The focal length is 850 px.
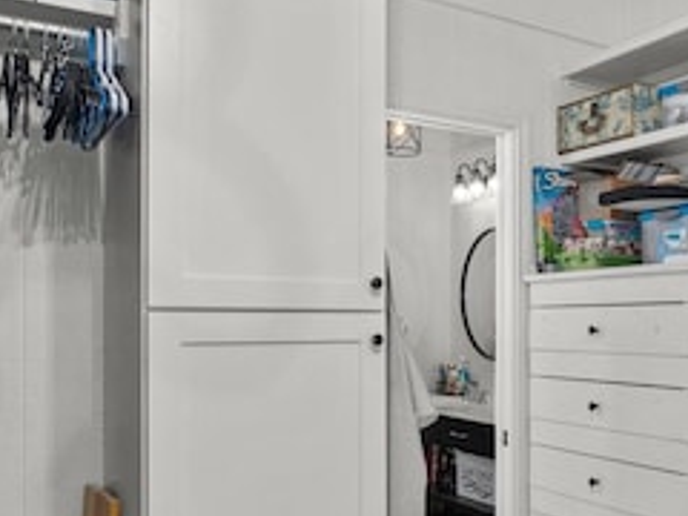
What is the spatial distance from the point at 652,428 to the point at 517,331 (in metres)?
0.75

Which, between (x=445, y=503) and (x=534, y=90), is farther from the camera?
(x=445, y=503)

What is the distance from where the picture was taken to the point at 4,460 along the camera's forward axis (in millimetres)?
2322

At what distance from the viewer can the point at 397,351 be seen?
2277mm

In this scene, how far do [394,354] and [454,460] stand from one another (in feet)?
6.84

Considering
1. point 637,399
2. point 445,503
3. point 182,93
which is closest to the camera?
point 182,93

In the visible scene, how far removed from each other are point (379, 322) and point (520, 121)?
1.26 m

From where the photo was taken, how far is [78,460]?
2371mm

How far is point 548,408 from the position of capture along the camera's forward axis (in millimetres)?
2783

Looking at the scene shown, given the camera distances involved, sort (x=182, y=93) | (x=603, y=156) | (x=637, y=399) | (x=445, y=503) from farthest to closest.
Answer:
(x=445, y=503), (x=603, y=156), (x=637, y=399), (x=182, y=93)

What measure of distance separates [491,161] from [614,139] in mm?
1827

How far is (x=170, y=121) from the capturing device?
1947 mm

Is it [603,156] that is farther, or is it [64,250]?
[603,156]

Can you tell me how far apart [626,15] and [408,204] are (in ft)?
6.53

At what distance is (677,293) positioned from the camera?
220 centimetres

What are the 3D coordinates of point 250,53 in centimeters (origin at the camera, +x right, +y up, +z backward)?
(-18, 44, -203)

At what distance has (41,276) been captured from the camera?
7.84 feet

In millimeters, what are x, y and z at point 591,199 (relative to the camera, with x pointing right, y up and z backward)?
(922, 225, -3101)

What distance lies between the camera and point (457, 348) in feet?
15.7

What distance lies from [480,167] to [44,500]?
2.99 m

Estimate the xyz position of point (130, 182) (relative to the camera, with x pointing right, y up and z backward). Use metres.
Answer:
(-0.43, 0.15, -2.05)

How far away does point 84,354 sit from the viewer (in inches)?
94.1

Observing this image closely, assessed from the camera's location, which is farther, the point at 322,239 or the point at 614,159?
the point at 614,159
